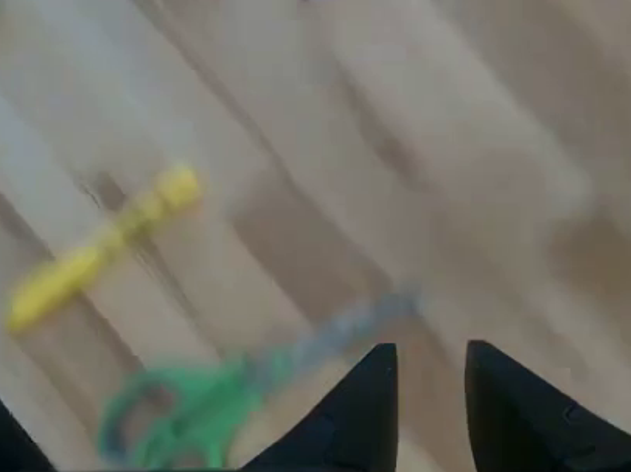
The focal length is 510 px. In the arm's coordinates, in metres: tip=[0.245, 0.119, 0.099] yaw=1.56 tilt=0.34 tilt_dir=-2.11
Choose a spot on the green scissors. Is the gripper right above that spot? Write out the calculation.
Green scissors: at (210, 395)
Spot straight below the gripper: (483, 272)
Error right in the picture ~ -0.133 m
Error up in the picture ~ -0.069 m
Picture right, in the arm's axes = (cos(yaw), sin(yaw)) = (cos(1.56), sin(1.56)) = (0.011, 1.000)
Picture up, in the arm's axes = (-sin(yaw), cos(yaw)) = (-1.000, 0.011)
Move = error right * picture right + error up * picture up = -0.133 * (0.011, 1.000) + (-0.069) * (-1.000, 0.011) = (0.068, -0.134) m
Target = tip + move = (0.245, 0.119) + (0.068, -0.134) = (0.313, -0.015) m
Length of the move = sqrt(0.068**2 + (-0.134)**2) = 0.150 m
Lined up (within 0.02 m)? 0.150 >= 0.02, so no
